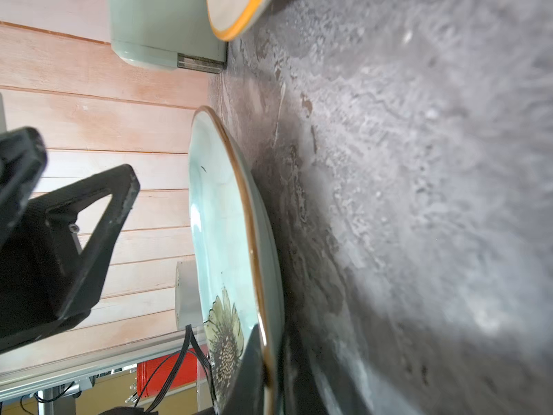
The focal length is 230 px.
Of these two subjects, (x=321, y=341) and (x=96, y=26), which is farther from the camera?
(x=96, y=26)

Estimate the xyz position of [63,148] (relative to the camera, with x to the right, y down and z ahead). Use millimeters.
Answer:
(-310, -81, 328)

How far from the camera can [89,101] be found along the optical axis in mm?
316

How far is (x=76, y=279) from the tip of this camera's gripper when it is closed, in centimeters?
9.9

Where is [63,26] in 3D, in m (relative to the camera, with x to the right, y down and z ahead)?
(-0.262, -0.209, 0.274)

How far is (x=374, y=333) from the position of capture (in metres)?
0.068

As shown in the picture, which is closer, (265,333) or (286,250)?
(265,333)

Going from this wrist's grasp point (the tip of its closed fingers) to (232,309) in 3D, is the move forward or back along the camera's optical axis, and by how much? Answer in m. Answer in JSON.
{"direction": "forward", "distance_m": 0.066}

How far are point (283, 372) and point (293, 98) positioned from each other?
9.8cm

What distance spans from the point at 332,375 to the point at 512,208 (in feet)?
0.256

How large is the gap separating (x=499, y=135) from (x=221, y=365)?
0.207 metres

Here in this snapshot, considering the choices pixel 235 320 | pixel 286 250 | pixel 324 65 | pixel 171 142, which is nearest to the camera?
pixel 324 65

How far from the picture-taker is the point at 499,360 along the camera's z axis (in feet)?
0.139

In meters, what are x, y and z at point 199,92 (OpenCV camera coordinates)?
(-0.125, -0.173, 0.366)

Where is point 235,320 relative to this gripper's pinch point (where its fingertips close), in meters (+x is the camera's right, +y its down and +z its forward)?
(-0.024, 0.022, 0.062)

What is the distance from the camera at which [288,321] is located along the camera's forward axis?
11.8cm

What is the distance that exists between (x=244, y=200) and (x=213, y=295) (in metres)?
0.140

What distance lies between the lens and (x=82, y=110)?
318mm

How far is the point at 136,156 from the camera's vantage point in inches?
14.65

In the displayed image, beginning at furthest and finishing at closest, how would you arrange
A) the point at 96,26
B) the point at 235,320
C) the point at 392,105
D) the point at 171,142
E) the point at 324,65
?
the point at 171,142 > the point at 96,26 > the point at 235,320 > the point at 324,65 > the point at 392,105

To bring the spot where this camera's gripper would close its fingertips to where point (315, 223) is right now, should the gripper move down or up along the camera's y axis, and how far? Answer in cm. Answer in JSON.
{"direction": "up", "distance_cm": 4.3}

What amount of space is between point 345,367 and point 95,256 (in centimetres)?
12.1

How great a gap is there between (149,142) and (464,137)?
41.7cm

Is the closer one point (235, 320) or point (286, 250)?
point (286, 250)

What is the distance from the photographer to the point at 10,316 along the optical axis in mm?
103

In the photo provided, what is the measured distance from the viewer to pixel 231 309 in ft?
0.541

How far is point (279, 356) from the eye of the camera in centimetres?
7.7
